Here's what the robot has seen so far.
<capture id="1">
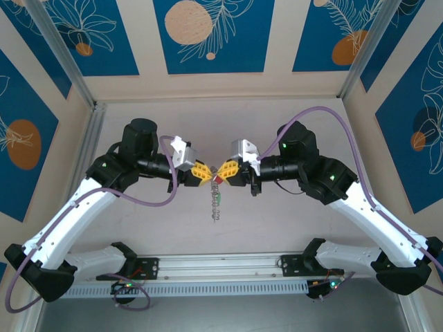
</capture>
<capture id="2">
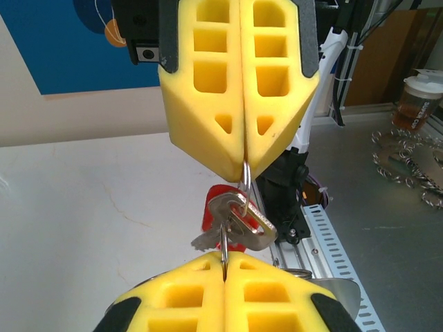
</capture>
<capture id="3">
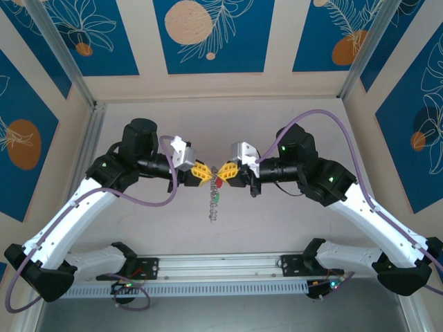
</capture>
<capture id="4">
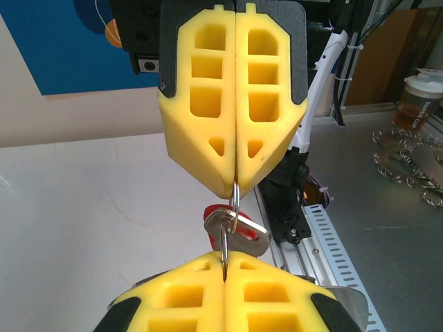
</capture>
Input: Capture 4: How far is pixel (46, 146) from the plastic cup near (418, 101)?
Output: approx. 0.981 m
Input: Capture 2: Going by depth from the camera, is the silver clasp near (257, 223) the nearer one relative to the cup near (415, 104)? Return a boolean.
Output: true
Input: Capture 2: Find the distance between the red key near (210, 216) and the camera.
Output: approx. 0.099 m
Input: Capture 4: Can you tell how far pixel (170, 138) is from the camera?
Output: approx. 0.094 m
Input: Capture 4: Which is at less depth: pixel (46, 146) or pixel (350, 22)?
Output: pixel (350, 22)
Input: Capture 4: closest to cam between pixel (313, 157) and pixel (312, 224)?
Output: pixel (312, 224)
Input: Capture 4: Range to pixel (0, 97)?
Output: approx. 0.677 m
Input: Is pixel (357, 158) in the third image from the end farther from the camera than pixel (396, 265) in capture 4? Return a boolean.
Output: true
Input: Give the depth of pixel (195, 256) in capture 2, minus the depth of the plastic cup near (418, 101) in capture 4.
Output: -0.200 m
